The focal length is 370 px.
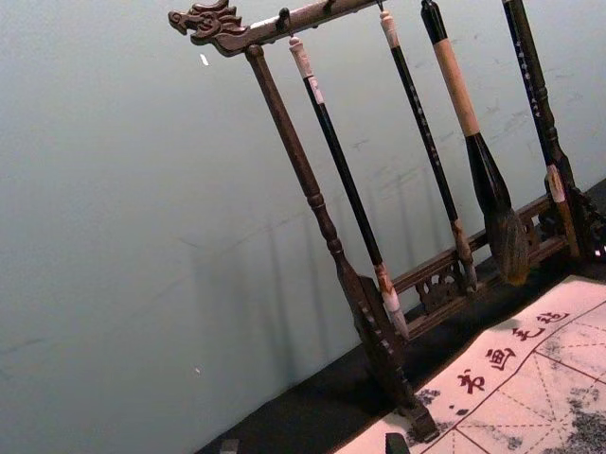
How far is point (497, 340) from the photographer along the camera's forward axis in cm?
26.2

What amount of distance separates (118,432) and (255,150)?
268mm

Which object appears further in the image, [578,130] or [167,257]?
[578,130]

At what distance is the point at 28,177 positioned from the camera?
0.931 feet

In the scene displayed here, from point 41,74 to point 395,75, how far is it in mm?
308

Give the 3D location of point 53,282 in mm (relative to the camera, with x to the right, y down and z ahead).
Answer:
(-199, 48, 293)

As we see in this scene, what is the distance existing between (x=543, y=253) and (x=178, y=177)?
1.004 feet

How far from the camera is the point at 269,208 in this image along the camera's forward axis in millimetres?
341

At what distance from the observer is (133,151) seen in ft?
1.00

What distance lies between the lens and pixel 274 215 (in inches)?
13.48

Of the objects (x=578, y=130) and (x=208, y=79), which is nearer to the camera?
(x=208, y=79)

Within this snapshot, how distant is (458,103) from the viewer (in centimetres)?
25.5

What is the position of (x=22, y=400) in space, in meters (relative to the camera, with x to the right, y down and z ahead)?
(-0.224, 0.142, 0.293)

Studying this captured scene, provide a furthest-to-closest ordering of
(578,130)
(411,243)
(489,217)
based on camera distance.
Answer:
(578,130) > (411,243) > (489,217)

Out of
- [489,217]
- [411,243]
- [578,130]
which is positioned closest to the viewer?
[489,217]

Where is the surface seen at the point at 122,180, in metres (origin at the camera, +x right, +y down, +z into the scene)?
(-0.149, -0.034, 0.303)

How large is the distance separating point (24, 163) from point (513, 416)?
0.38m

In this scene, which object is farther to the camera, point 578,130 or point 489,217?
point 578,130

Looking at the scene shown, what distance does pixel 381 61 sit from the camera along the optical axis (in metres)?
0.37

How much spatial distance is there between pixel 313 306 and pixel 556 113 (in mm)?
401

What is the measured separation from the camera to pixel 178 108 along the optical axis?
1.026ft

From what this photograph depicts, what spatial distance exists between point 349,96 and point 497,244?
0.19 meters

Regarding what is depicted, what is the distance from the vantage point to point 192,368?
1.075 ft
